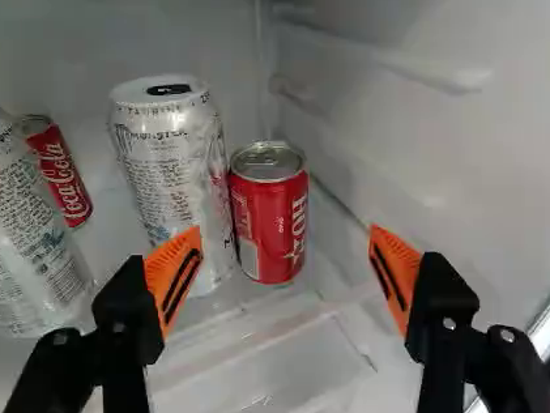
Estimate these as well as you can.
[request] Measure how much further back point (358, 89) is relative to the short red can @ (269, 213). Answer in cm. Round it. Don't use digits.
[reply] Four centimetres
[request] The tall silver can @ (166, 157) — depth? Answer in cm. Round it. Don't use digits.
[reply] Eighteen centimetres
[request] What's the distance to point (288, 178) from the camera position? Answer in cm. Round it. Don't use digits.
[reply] Twenty centimetres
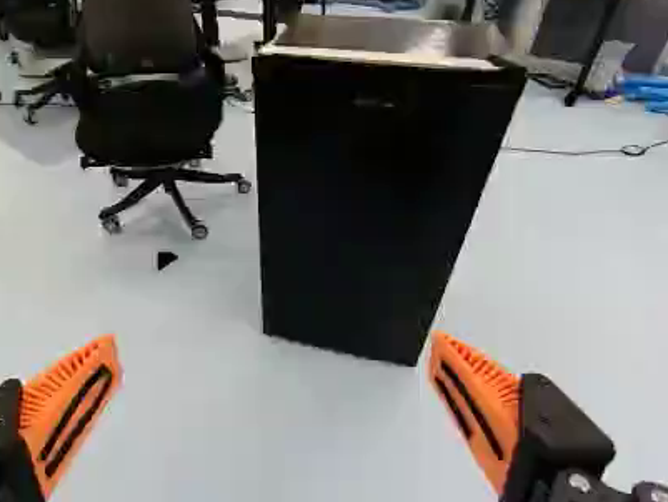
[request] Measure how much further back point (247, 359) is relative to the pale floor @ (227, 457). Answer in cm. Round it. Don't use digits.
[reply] Twenty-one centimetres
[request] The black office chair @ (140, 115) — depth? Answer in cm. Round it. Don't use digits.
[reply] One hundred twenty-five centimetres
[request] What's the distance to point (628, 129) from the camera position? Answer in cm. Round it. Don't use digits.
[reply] Two hundred sixty-five centimetres
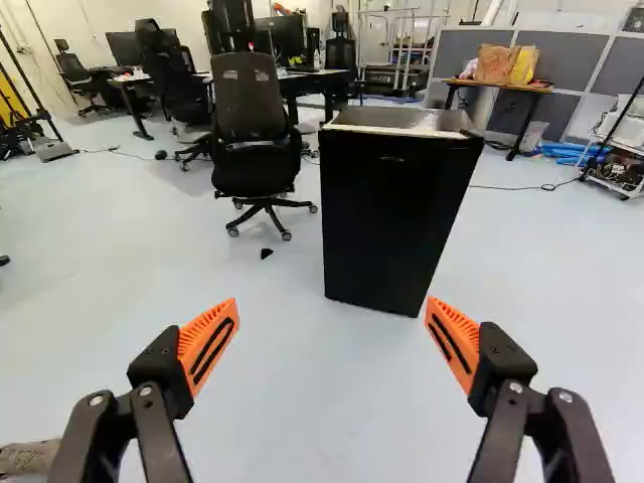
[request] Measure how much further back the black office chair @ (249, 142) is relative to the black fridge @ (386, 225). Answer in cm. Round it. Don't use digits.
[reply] Sixty centimetres
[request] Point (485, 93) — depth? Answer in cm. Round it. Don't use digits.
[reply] Two hundred eighty-six centimetres
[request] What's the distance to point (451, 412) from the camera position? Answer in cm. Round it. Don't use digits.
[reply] Eighty-three centimetres
